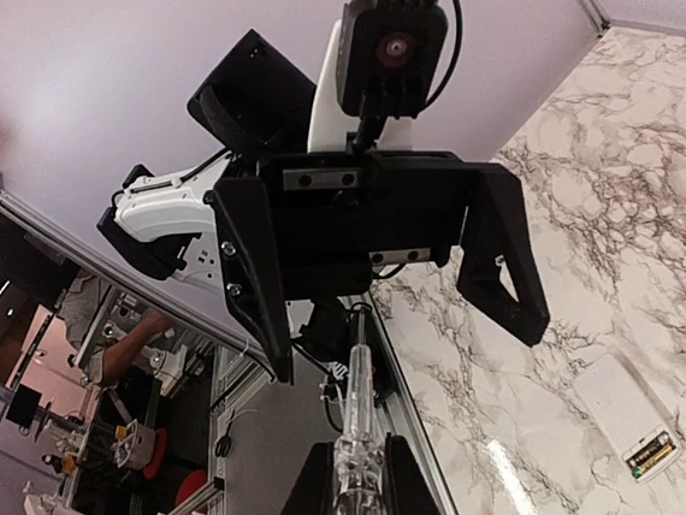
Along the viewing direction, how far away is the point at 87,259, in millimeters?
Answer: I'd estimate 705 millimeters.
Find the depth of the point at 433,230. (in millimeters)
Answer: That's 209 millimeters.
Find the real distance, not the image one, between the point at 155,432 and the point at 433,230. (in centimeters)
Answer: I get 251.9 centimeters.
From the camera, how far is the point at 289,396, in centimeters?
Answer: Roughly 78.3 centimeters from the viewpoint.
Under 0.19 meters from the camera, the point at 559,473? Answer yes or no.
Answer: No
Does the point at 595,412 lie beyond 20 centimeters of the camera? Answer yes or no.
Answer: Yes
